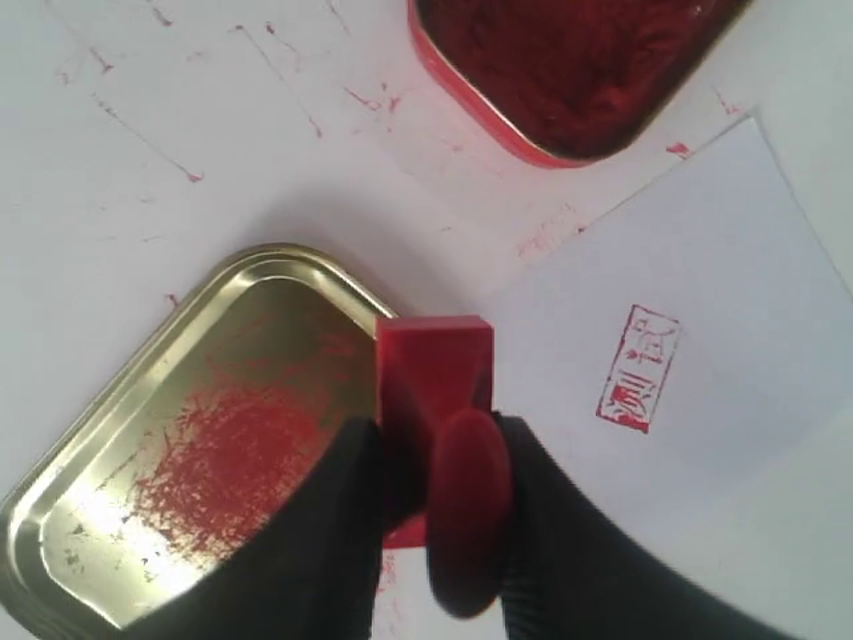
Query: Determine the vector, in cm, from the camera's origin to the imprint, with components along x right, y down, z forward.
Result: (7.4, 3.2, 22.5)
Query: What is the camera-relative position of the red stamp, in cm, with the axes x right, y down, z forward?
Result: (0.2, 1.4, 11.7)
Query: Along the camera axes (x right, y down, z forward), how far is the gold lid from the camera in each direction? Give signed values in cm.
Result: (-4.8, 1.0, 20.2)
